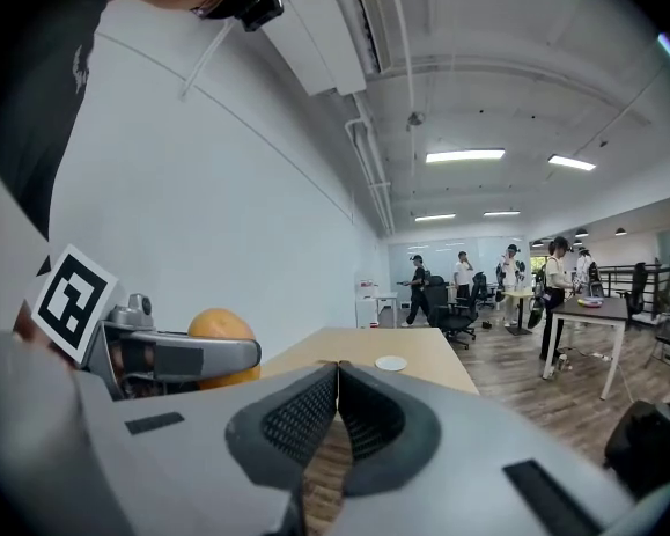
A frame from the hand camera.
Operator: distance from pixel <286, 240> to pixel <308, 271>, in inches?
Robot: 13.3 inches
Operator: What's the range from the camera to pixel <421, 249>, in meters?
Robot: 4.924 meters
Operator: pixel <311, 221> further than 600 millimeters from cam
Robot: yes
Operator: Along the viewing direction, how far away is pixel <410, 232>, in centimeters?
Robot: 505.9 centimeters
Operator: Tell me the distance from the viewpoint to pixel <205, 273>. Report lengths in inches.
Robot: 23.5 inches
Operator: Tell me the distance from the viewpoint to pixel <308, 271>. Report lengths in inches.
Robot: 53.5 inches
